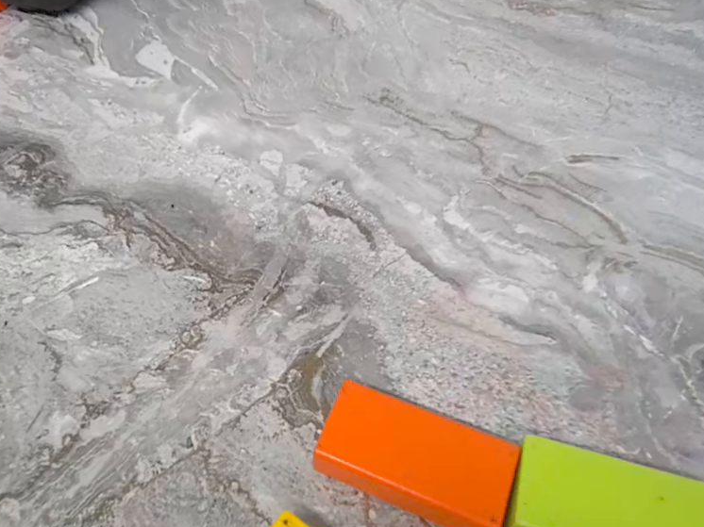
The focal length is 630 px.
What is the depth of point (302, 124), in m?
0.33
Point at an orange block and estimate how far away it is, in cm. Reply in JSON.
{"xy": [410, 456], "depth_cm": 20.5}
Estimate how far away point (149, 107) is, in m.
0.34
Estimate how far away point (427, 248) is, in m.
0.28
